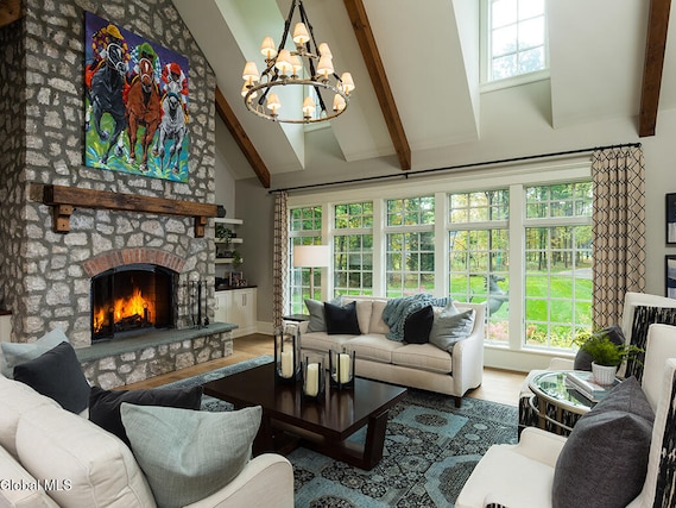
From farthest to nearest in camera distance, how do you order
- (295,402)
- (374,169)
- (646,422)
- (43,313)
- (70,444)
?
(374,169) > (43,313) > (295,402) > (646,422) > (70,444)

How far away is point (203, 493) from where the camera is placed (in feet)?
4.38

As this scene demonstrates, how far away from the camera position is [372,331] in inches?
189

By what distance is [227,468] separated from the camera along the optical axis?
1.37 meters

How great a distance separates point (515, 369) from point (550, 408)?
7.79ft

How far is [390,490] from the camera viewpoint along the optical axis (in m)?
2.42

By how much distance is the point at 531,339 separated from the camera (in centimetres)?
489

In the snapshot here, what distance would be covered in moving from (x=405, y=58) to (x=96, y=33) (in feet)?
11.1

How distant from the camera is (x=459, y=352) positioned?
12.4 ft

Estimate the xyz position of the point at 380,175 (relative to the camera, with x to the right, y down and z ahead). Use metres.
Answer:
(0.61, -1.13, 5.87)

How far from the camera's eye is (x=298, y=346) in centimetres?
304

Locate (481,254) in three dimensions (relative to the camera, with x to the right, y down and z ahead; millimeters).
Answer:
(1825, 0, 5215)

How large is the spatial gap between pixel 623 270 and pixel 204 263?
492cm

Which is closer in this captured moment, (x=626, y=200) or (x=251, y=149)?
(x=626, y=200)

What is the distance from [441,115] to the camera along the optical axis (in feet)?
16.6

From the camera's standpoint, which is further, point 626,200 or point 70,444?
point 626,200

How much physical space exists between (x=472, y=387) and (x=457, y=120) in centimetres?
311

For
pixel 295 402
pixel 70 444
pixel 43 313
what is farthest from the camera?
pixel 43 313

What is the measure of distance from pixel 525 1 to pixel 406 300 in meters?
3.71

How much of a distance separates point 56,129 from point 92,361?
7.69 ft

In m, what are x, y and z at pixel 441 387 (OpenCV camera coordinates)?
(0.97, 1.25, 3.83)

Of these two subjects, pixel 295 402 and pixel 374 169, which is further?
pixel 374 169

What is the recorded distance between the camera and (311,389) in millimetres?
2718
